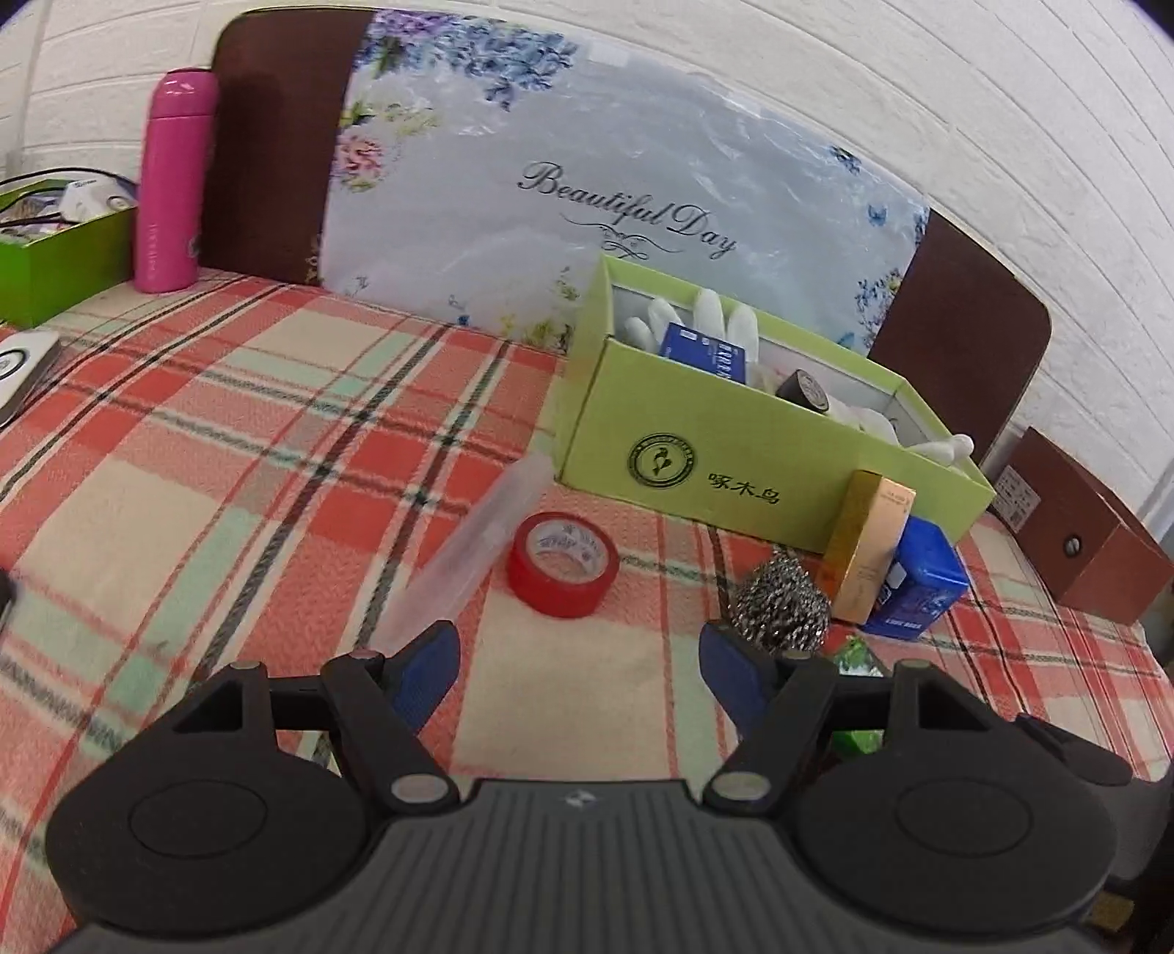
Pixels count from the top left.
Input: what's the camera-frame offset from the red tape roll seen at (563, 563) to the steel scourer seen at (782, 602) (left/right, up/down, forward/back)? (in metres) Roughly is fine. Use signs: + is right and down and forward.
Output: [+0.09, +0.02, -0.01]
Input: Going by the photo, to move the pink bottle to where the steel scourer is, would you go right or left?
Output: right
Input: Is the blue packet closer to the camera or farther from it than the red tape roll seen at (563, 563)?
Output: farther
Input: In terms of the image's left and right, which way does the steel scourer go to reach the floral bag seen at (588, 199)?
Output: left
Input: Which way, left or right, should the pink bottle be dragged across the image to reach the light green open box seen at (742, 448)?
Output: right
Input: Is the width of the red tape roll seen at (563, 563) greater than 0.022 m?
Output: Yes.
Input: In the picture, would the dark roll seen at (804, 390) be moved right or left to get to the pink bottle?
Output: left
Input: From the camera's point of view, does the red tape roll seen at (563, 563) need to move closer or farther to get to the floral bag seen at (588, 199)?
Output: farther
